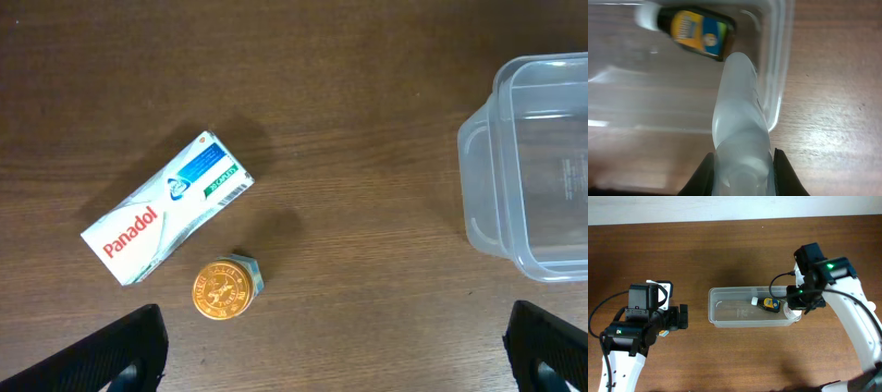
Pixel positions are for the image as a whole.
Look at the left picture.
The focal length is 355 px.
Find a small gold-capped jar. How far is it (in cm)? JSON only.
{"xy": [223, 289], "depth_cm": 23.4}
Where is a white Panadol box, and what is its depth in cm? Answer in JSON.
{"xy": [164, 207], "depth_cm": 25.4}
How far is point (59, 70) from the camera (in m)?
0.30
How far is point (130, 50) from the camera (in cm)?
30.1
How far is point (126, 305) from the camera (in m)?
0.28
